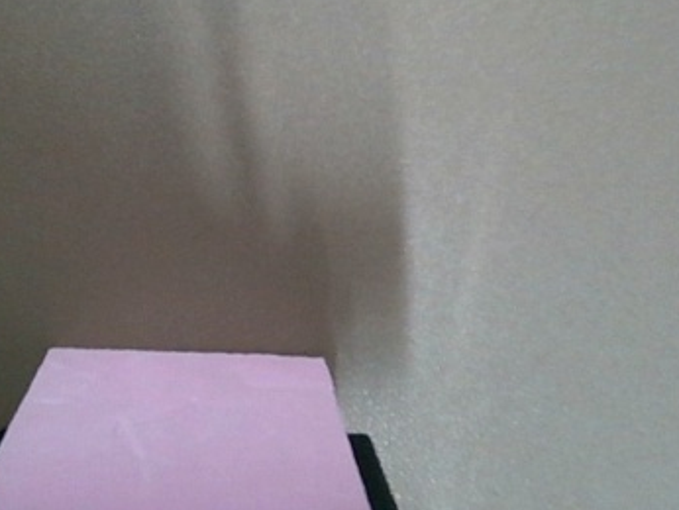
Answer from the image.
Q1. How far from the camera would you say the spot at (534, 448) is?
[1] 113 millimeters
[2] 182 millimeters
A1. [2]

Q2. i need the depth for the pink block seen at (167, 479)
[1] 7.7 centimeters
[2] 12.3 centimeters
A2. [2]

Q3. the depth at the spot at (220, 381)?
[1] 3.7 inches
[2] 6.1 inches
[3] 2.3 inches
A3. [2]

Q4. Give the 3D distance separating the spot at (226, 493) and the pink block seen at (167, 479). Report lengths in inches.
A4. 0.4 inches

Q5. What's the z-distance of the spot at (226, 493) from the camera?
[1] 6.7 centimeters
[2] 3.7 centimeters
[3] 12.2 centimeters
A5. [3]

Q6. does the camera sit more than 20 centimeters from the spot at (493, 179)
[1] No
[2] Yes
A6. [1]

